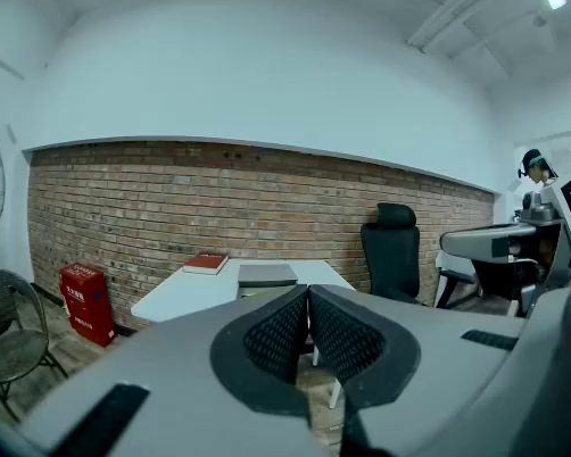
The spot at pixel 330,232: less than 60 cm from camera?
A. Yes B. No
B. No
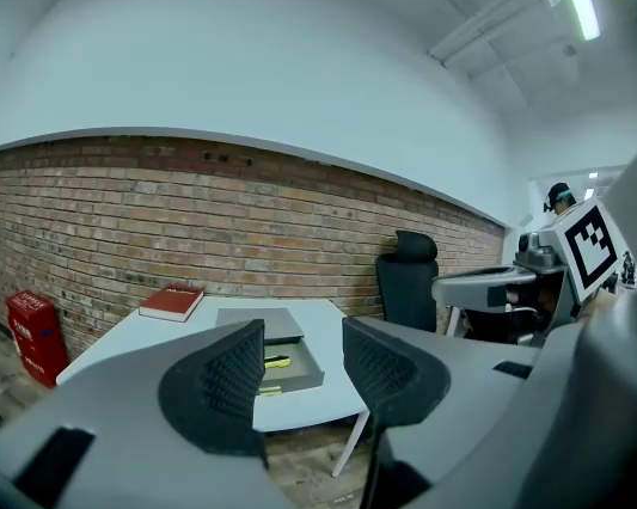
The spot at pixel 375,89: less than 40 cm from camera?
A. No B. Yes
A. No
